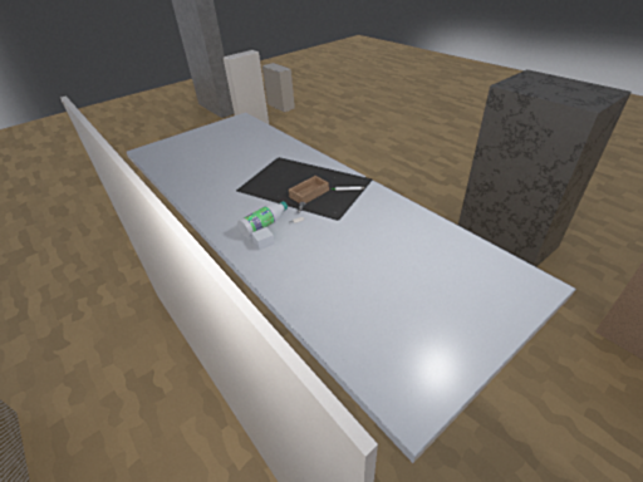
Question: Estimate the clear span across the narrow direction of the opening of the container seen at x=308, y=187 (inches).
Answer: 2

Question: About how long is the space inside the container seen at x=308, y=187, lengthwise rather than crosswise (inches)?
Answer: 4

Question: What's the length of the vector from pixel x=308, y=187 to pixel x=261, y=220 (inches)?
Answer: 11

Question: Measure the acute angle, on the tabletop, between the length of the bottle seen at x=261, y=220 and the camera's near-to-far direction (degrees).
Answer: 48

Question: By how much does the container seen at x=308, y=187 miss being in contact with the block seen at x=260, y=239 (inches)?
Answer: 7

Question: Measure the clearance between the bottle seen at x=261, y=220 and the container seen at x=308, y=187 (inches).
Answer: 3

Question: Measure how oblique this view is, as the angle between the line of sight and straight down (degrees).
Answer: 50

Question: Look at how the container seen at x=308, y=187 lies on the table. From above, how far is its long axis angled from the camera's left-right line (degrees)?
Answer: 43

